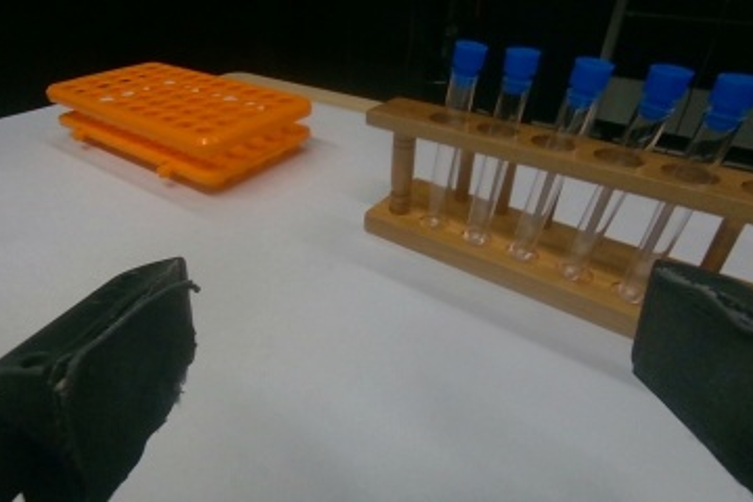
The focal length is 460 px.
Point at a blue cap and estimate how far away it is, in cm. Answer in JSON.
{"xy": [592, 70], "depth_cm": 19.9}
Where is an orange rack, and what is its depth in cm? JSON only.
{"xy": [201, 124], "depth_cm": 35.4}
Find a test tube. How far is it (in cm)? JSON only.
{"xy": [521, 57], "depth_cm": 21.7}
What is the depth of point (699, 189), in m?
0.190
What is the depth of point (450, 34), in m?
1.997
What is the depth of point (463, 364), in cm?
22.0
